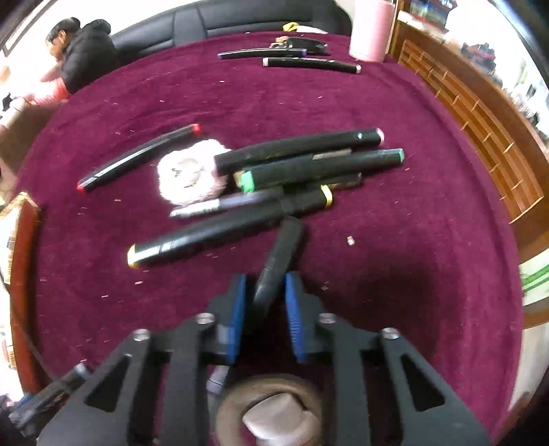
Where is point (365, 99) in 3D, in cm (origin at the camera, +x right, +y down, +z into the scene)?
(12.5, -15.5, 20.5)

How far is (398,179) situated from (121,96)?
0.43 meters

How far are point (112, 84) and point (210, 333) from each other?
53.9 centimetres

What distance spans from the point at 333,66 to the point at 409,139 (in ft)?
0.53

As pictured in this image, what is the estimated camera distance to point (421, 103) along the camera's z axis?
0.680 feet

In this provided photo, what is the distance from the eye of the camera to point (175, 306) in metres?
0.12

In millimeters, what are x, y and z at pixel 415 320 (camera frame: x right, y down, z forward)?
(106, 66, 108)

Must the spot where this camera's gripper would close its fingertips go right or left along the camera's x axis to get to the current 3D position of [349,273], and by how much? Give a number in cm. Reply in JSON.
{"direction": "right", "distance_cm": 5.4}

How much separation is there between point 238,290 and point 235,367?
56 mm

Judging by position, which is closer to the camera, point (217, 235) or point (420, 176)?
point (217, 235)

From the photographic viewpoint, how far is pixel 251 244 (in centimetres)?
14.0

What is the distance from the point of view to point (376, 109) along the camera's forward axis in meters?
0.20

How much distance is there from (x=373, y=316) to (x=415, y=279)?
44mm

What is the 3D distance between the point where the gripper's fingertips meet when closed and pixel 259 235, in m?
0.03

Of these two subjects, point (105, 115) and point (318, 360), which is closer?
point (318, 360)

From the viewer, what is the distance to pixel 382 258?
5.10 inches

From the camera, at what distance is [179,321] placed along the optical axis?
12.0 cm

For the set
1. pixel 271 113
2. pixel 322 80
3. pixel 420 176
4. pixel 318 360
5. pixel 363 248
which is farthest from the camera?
pixel 322 80

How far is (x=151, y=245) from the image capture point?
0.421 feet

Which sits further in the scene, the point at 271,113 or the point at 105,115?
the point at 105,115

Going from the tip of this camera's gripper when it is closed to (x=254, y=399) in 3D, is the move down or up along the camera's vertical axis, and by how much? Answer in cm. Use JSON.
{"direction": "down", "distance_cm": 4.7}

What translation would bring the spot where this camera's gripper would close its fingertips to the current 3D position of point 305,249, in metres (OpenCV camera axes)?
(0.026, -0.021, 0.007)

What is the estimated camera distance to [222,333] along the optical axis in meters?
0.07

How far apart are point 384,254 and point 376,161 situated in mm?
75

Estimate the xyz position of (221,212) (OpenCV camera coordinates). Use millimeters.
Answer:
(-29, -9, 145)

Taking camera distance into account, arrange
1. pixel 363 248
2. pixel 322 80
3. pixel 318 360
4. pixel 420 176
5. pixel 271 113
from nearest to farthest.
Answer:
pixel 318 360, pixel 363 248, pixel 420 176, pixel 271 113, pixel 322 80

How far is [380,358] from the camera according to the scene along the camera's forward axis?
6.2cm
